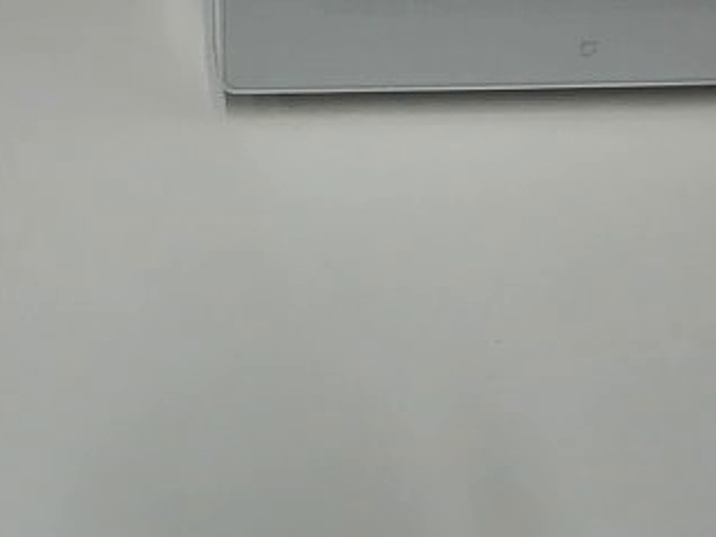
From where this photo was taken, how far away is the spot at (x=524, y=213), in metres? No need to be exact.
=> Approximately 0.49 m
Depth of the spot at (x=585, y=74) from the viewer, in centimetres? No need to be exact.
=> Approximately 53 cm
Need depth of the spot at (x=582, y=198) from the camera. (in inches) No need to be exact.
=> Approximately 20 in
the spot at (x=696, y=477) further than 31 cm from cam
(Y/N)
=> Y
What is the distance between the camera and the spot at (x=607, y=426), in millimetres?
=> Approximately 429 mm
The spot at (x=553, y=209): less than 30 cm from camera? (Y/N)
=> N
